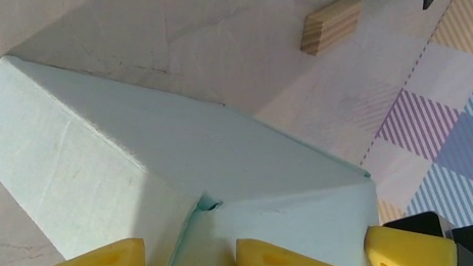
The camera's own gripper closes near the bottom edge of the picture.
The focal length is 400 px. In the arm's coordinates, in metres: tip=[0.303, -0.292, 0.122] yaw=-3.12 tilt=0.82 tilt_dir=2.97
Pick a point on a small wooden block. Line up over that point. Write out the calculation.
Small wooden block: pixel (329, 25)
Where the gripper would land: (126, 209)
Offset right in the picture ≈ 0.233 m
Offset up in the picture ≈ -0.034 m, ignoring height (the point only appears above the landing spot because of the viewpoint)
Picture right, in the arm's axes = (cos(yaw), sin(yaw)) = (cos(-3.12), sin(-3.12)) = (-1.000, -0.022)
Picture up, in the arm's axes = (-sin(yaw), cos(yaw)) = (0.022, -1.000)
Move = offset right × picture right + offset up × picture up = 0.233 × (-1.000, -0.022) + (-0.034) × (0.022, -1.000) = (-0.234, 0.029) m
Target = tip + move = (0.303, -0.292) + (-0.234, 0.029) = (0.069, -0.263) m
Length of the move = √((-0.234)² + 0.029²) = 0.236 m
Lined up before moving (within 0.02 m)? 0.236 ≥ 0.02, so no
